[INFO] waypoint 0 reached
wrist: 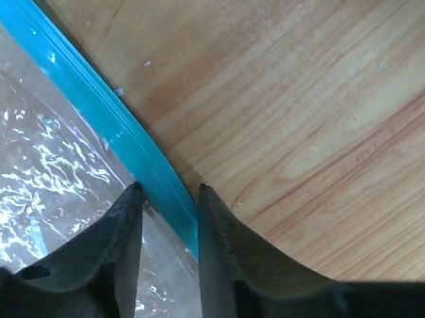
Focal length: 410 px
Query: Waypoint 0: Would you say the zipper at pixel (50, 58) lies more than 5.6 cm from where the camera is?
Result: Yes.
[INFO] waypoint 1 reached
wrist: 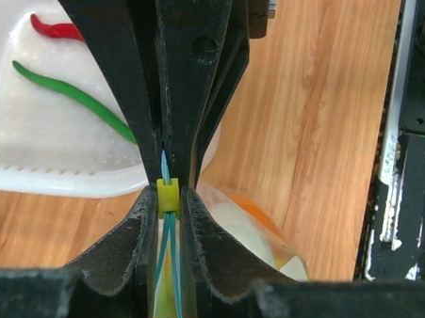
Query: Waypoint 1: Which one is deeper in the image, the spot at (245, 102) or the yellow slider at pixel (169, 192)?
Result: My answer is the spot at (245, 102).
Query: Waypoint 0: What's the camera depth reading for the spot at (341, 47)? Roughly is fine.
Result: Around 14 cm.
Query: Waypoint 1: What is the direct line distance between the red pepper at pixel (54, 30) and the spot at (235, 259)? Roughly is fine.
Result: Around 48 cm.
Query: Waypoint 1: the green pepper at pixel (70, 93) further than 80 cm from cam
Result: No.
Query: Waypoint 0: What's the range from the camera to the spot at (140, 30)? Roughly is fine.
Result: It's about 13 cm away.
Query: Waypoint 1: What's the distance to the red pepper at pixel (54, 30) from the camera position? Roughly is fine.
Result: Its depth is about 48 cm.
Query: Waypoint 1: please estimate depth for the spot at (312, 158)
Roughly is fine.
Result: Maybe 41 cm.
